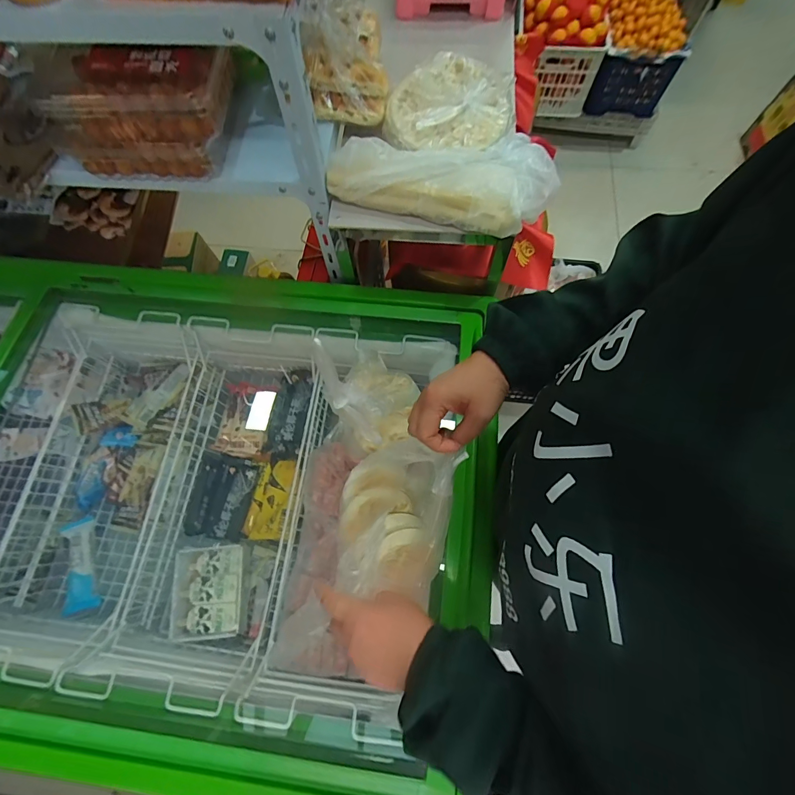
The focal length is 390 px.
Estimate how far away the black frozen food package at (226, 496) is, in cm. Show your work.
Endpoints: (232, 457), (209, 538)
Actual span ≈ 19.5 cm
Span in pixels = √((232 - 209)² + (538 - 457)²) = 84 px
Depth = focal length · actual span / span in pixels = 390 · 19.5 / 84 = 90.5 cm
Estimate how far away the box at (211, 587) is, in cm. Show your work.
Endpoints: (206, 546), (206, 641)
Actual span ≈ 19.3 cm
Span in pixels = 641 - 546 = 95 px
Depth = focal length · actual span / span in pixels = 390 · 19.3 / 95 = 79.2 cm
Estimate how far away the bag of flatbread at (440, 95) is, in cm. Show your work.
Endpoints: (387, 101), (514, 101)
Actual span ≈ 19.7 cm
Span in pixels = 514 - 387 = 127 px
Depth = focal length · actual span / span in pixels = 390 · 19.7 / 127 = 60.5 cm
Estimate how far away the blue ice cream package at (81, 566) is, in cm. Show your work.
Endpoints: (79, 519), (82, 613)
Actual span ≈ 21.0 cm
Span in pixels = √((82 - 79)² + (613 - 519)²) = 94 px
Depth = focal length · actual span / span in pixels = 390 · 21.0 / 94 = 87.1 cm
